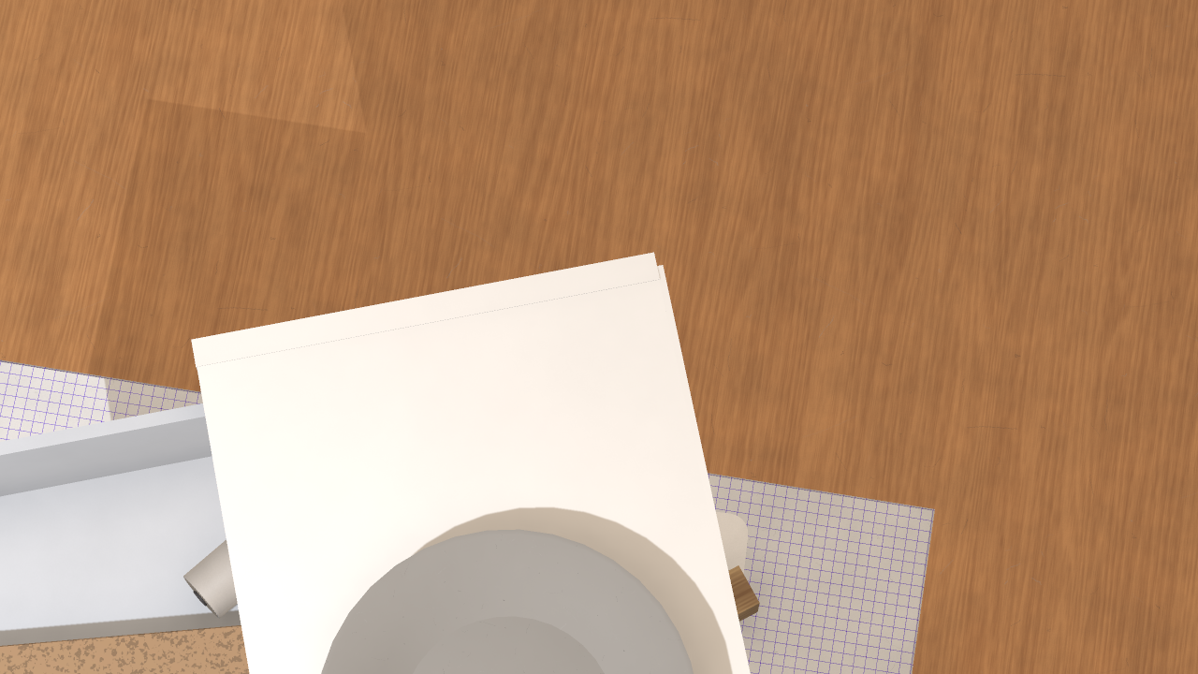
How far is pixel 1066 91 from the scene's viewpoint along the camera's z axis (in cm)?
330.3

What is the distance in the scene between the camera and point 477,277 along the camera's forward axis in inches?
127.88

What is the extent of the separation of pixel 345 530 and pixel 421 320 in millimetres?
129

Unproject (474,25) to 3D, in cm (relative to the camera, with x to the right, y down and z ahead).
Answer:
(-12.1, -30.2, 332.1)

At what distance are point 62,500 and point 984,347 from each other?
136.3 cm

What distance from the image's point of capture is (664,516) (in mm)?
1923

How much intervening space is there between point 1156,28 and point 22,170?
1101mm

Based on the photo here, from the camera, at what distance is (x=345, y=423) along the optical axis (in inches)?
76.28

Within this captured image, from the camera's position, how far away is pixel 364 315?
1.955 meters

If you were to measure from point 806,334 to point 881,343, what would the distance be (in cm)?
7.1

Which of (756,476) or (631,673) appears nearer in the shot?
(631,673)

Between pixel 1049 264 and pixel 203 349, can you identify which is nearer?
pixel 203 349

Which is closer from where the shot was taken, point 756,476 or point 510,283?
point 510,283

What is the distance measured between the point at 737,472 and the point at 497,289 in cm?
125.8

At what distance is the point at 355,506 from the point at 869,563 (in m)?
0.636

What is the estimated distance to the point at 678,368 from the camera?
1.947 metres

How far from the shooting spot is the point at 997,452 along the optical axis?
3.200 m

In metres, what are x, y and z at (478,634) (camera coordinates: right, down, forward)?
(-0.067, 0.165, 1.899)

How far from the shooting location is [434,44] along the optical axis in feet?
10.877

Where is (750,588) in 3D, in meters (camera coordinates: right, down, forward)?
(0.107, 0.178, 2.425)

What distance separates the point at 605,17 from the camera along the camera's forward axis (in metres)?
3.324
